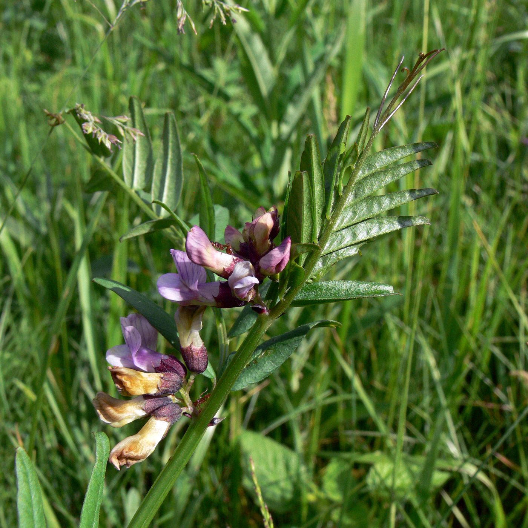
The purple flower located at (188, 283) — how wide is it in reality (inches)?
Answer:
0.4 in
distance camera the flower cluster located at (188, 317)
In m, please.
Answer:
0.152 m
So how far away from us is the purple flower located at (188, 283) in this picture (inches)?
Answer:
5.7 in
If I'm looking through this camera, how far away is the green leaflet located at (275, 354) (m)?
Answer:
0.152 m
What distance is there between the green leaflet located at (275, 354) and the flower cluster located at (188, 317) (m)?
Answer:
0.018 m
